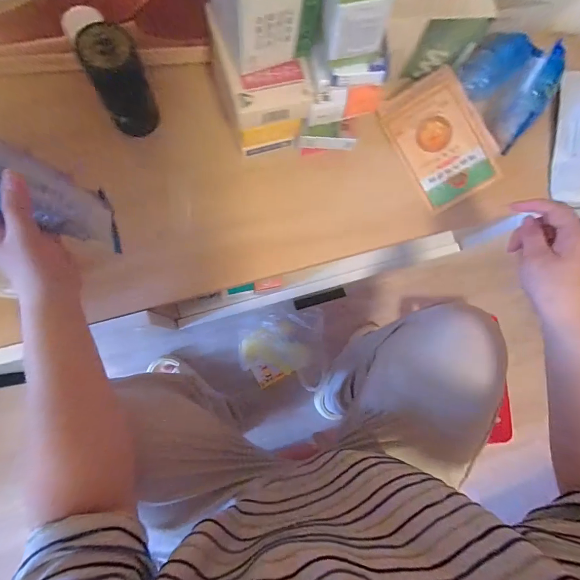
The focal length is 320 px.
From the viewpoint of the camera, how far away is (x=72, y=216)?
311 mm

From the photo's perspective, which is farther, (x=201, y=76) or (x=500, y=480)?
(x=500, y=480)

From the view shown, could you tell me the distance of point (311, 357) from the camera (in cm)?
82.7

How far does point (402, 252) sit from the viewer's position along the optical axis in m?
0.636

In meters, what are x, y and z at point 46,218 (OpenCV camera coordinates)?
(-0.215, -0.062, 0.286)

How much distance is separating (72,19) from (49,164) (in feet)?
0.862

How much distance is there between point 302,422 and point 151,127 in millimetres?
735

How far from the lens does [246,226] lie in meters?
0.486

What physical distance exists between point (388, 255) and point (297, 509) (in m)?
0.449

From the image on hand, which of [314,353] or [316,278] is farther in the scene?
[314,353]

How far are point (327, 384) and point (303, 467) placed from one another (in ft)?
1.235

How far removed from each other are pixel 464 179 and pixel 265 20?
324mm

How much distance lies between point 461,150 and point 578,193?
0.630 feet

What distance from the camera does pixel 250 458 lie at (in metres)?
0.470

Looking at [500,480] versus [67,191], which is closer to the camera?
[67,191]

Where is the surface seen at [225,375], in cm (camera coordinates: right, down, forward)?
(-18.7, 25.0, 92.3)

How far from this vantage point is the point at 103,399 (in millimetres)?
344

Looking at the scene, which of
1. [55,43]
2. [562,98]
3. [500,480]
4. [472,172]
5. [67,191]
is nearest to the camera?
[67,191]

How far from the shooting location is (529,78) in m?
0.480

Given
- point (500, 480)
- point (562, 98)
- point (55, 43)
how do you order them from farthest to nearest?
point (500, 480) → point (562, 98) → point (55, 43)

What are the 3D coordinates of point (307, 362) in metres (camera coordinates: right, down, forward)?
(0.044, 0.190, 0.825)

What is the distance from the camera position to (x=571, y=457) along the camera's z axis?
0.341 meters

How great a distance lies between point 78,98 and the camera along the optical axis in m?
0.552
